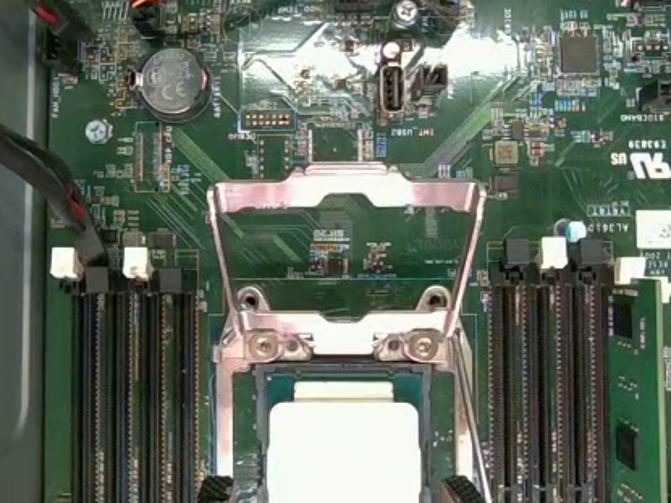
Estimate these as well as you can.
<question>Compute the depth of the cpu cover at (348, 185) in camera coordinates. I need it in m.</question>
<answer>0.137 m</answer>
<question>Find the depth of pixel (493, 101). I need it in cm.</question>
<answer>19.3 cm</answer>
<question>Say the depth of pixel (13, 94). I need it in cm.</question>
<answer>17.7 cm</answer>
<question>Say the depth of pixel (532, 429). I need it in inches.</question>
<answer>7.4 in</answer>
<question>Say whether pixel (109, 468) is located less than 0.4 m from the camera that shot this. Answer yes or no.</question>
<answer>Yes</answer>
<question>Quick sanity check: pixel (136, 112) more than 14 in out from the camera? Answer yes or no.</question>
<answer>No</answer>
